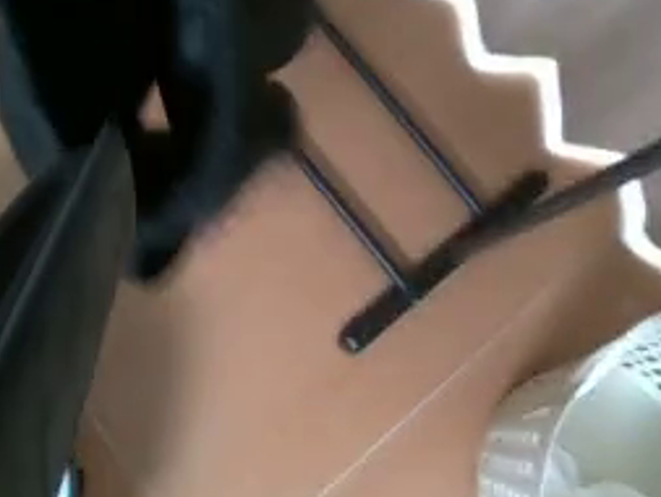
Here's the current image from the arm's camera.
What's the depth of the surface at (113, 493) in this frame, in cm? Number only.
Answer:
111.8
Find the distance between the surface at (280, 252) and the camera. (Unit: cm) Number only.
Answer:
116.3
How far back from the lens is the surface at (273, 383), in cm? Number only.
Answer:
114.6
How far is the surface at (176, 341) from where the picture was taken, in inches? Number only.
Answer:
44.7
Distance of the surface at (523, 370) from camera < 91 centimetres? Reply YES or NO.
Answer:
NO.
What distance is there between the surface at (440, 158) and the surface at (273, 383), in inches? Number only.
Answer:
15.4
